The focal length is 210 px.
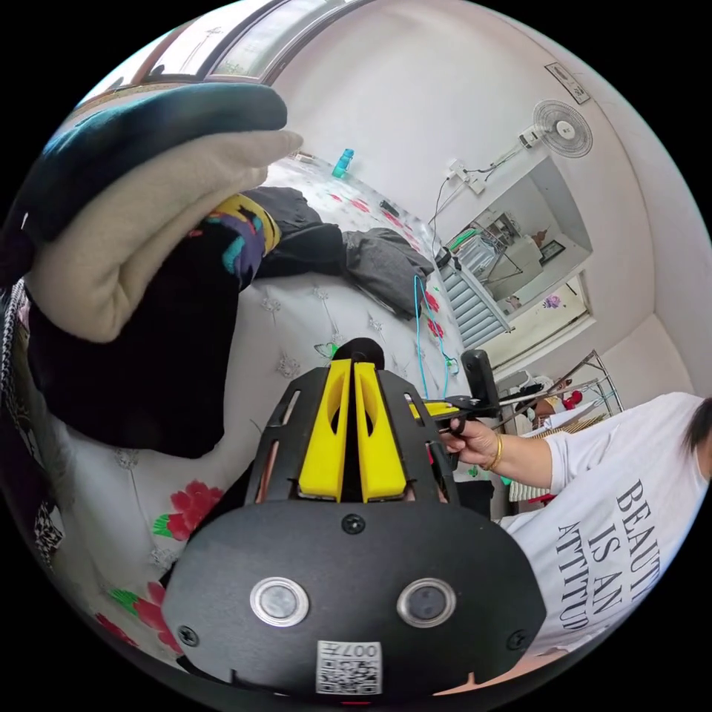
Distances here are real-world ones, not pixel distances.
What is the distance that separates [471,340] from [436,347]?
81.61 inches

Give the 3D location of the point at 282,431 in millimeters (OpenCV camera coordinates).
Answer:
(-30, 27, 77)

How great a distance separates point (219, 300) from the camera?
161 millimetres

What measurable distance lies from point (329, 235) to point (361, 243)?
105mm

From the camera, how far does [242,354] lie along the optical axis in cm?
25.7

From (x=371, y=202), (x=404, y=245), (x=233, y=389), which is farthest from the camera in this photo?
(x=371, y=202)

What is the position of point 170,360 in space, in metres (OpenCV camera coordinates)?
(-0.160, -0.001, 0.134)

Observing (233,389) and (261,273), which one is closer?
(233,389)

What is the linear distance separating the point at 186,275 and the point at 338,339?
0.877ft

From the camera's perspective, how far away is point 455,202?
4.157ft

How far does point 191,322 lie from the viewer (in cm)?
14.5

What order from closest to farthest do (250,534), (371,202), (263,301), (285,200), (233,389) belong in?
(250,534) → (233,389) → (263,301) → (285,200) → (371,202)

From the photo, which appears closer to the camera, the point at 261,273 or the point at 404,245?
the point at 261,273

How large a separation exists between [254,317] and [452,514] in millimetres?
332

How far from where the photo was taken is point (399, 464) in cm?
6.7

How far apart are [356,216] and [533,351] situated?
327.1 cm

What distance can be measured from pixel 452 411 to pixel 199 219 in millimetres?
340

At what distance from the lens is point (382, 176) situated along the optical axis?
1241mm

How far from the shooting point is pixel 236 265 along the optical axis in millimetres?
162

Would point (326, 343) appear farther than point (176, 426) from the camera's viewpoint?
Yes

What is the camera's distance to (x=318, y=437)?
7.6 cm

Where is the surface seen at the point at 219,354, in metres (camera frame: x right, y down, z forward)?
(-0.139, -0.007, 0.181)

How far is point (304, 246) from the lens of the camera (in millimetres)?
351
